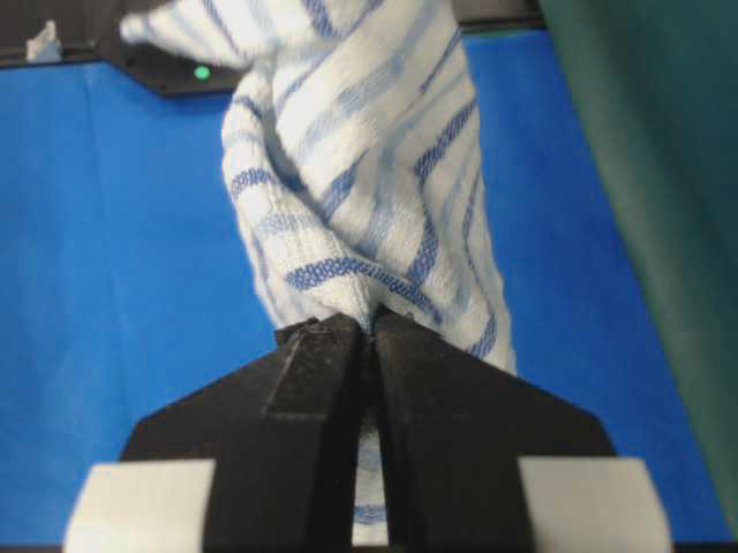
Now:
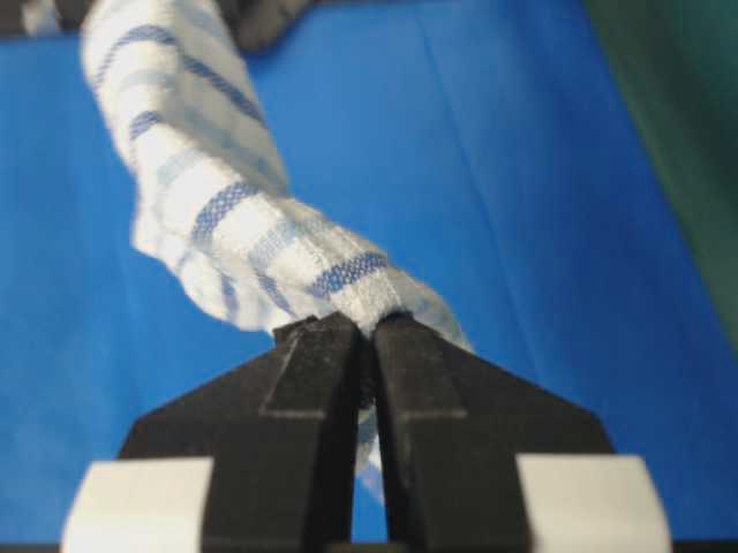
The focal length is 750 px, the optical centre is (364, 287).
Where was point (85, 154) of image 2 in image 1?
[81, 182]
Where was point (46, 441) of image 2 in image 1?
[42, 450]
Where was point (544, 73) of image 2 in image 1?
[507, 120]
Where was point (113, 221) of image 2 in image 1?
[106, 248]
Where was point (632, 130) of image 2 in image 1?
[582, 178]
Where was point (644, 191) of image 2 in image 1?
[588, 237]
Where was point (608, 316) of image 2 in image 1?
[548, 351]
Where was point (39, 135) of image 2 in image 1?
[38, 161]
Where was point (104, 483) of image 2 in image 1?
on the gripper
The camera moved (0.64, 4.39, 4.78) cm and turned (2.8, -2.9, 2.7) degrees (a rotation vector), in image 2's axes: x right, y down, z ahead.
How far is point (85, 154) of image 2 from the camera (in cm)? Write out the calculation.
Match in image 1: (81, 182)
Lens distortion: small
Without the rotation = (81, 182) rotated by (-2.8, 2.9, -2.7) degrees = (121, 233)
Shift in y = 233 - 154 = 79 px
Pixels from centre = 233 - 287 = -54 px
Depth = (focal length * move down - pixels from centre * move ahead) / shift = (750 * 4.39 - (-54) * 4.78) / 79 = (3292.5 - (-258.12)) / 79 = 3550.62 / 79 = 44.9 cm
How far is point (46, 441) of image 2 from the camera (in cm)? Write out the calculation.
Match in image 1: (42, 450)
Lens distortion: small
Without the rotation = (42, 450) rotated by (-2.8, 2.9, -2.7) degrees = (91, 499)
Shift in y = 499 - 441 = 58 px
Pixels from centre = 499 - 287 = 212 px
Depth = (focal length * move down - pixels from centre * move ahead) / shift = (750 * 4.39 - 212 * 4.78) / 58 = (3292.5 - 1013.36) / 58 = 2279.14 / 58 = 39.3 cm
